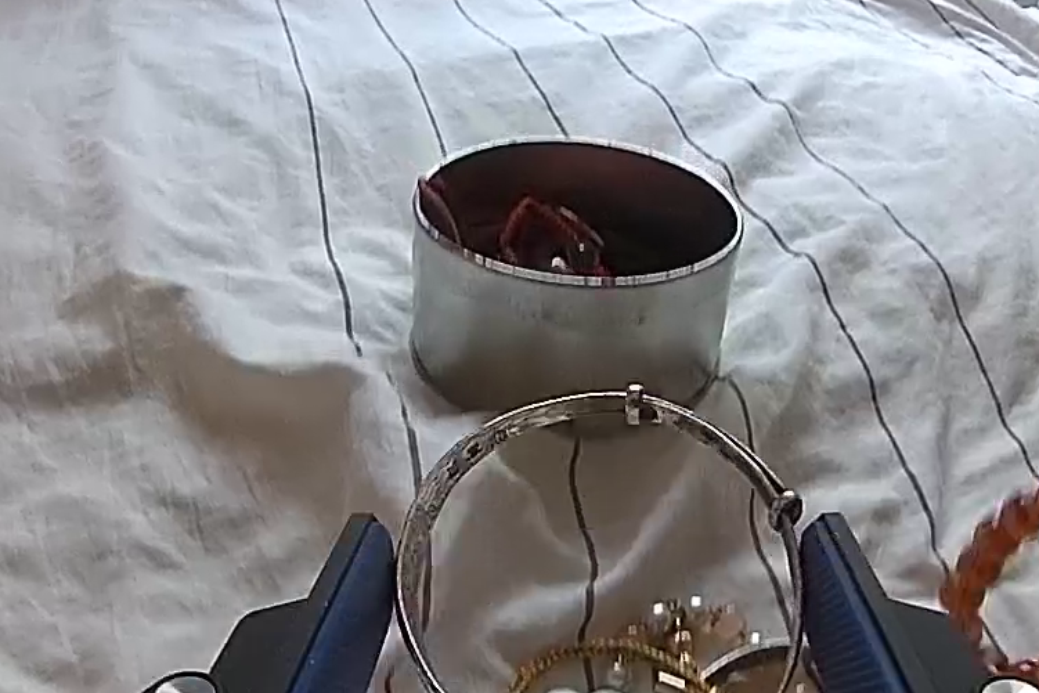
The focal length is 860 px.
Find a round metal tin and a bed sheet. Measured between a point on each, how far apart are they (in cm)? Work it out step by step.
Round metal tin: at (574, 302), depth ≈ 21.3 cm
Bed sheet: at (42, 246), depth ≈ 23.3 cm
Difference in the image plane ≈ 17.3 cm
Depth difference = 23.3 − 21.3 = 2.0 cm
Distance = √(difference in the image plane² + depth difference²) = √(17.3² + 2.0²) = 17.4 cm
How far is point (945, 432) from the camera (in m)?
0.254
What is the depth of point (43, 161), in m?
0.272
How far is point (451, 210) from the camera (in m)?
0.263
